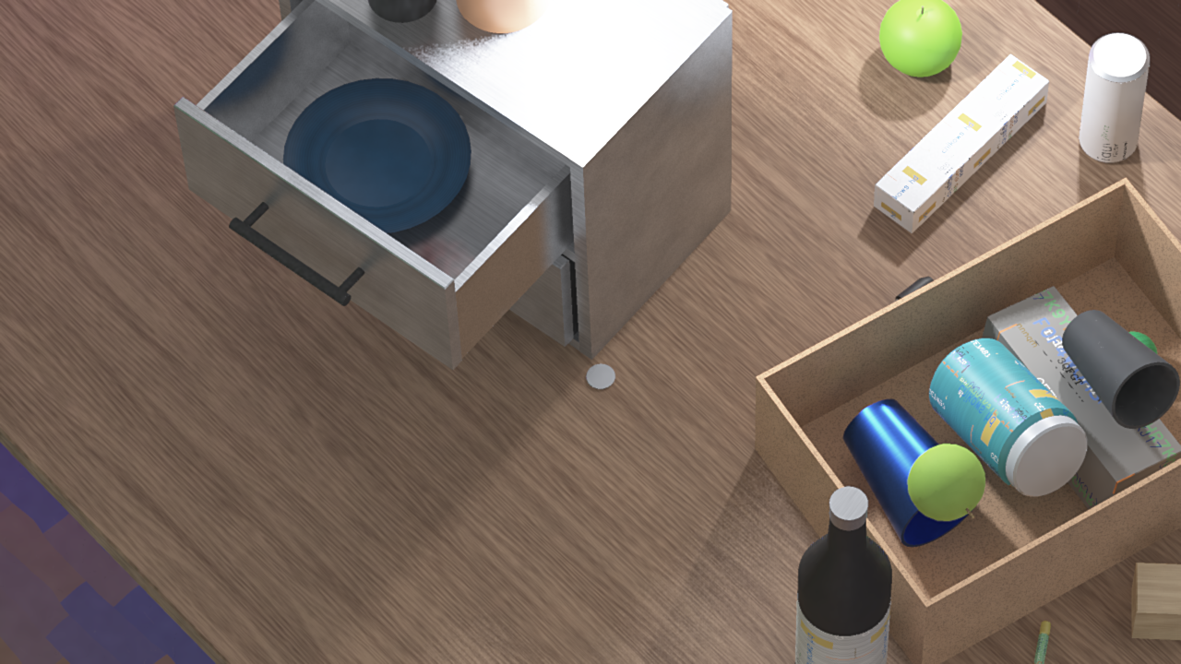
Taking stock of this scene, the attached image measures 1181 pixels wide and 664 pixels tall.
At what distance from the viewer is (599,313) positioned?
3795 millimetres

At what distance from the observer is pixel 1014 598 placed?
3.658 m

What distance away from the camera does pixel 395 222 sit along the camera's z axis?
3.714 metres

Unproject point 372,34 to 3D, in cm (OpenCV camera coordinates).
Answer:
(-18.4, -25.0, 367.2)

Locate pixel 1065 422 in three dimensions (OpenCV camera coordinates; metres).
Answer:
(0.396, 0.076, 3.643)

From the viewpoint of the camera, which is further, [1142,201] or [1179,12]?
[1179,12]

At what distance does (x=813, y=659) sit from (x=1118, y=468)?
322 mm

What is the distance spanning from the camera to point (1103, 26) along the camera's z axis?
4524mm

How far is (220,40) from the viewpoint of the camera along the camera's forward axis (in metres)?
4.036

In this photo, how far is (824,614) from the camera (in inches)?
137.83

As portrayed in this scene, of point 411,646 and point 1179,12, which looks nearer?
point 411,646

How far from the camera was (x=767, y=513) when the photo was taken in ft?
12.327

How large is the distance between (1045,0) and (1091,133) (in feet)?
2.303

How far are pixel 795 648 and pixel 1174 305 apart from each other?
485 mm

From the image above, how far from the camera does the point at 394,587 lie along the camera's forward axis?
3.728 meters

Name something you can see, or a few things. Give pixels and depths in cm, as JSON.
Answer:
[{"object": "bottle", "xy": [843, 590], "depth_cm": 347.9}, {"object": "coin", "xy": [601, 376], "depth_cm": 383.1}]

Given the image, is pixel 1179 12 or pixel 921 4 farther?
pixel 1179 12

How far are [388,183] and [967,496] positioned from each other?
569 millimetres
